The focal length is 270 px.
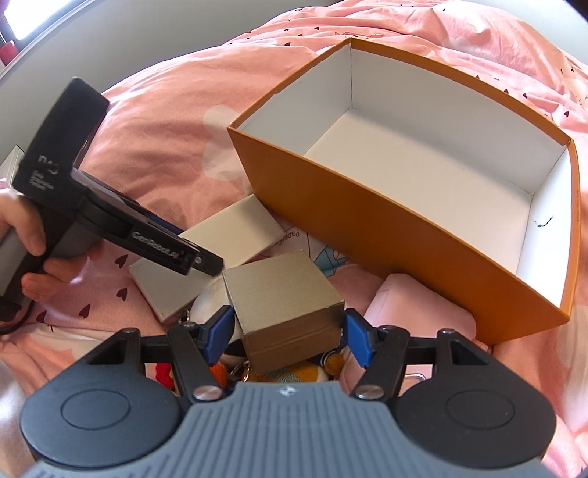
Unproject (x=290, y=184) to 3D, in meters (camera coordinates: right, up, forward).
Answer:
(0.000, 0.051, 0.220)

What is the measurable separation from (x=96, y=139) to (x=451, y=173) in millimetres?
426

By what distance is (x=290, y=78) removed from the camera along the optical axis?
234mm

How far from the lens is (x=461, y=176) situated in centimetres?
28.8

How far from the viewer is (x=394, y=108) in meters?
0.319

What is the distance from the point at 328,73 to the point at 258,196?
17.0 centimetres

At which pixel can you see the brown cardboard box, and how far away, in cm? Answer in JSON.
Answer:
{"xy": [283, 294], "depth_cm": 13.3}

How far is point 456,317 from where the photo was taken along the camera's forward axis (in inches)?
7.14

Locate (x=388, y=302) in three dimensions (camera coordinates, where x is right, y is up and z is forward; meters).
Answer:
(0.074, -0.042, 0.197)

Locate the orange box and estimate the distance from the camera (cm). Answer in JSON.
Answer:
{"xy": [422, 235], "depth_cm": 15.7}

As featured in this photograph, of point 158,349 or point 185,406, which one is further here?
point 158,349

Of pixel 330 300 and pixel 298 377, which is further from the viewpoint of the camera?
pixel 298 377

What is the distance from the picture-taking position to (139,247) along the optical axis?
154 mm

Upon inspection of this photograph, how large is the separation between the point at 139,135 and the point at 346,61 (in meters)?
0.264

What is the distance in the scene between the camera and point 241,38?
48.0 centimetres

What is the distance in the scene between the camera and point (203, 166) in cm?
29.8

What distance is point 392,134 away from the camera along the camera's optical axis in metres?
0.333

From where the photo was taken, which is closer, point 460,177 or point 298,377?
point 298,377

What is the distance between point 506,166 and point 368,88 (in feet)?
0.695
